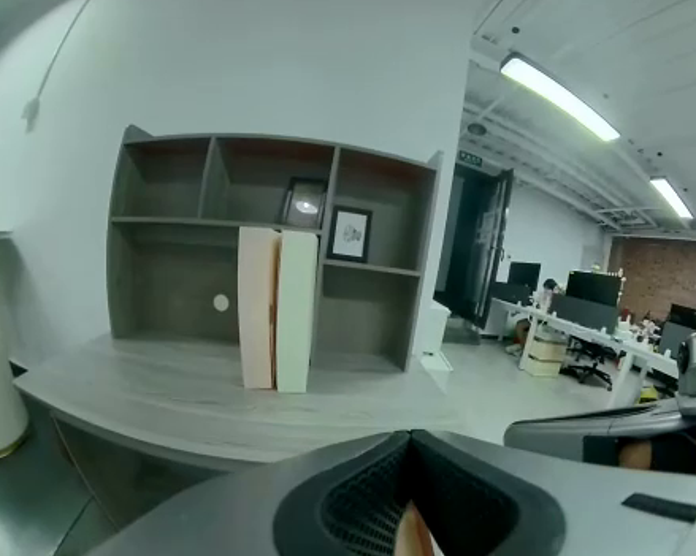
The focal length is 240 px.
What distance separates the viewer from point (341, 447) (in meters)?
0.08

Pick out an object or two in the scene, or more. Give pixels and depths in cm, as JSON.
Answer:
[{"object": "desk", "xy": [208, 407], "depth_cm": 38.7}]

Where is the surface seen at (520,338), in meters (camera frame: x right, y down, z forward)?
(2.383, 0.795, 2.686)

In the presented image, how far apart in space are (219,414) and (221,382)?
0.12m

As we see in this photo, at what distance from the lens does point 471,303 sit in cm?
326.3

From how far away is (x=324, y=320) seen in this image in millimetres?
716

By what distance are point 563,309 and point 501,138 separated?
2.22 metres

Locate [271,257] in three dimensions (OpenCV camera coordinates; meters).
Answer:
(-0.143, -0.040, 0.458)

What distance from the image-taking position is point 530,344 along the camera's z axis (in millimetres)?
2207

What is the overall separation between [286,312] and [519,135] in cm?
317.4

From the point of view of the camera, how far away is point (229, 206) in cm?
67.8

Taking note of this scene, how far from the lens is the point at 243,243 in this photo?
44.2 centimetres

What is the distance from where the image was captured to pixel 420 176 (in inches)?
24.70

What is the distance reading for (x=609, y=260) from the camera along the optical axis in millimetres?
3060

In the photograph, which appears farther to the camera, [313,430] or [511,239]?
[511,239]

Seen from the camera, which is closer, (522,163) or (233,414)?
(233,414)

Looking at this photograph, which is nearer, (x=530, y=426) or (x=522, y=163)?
(x=530, y=426)

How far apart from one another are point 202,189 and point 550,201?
454.4 cm
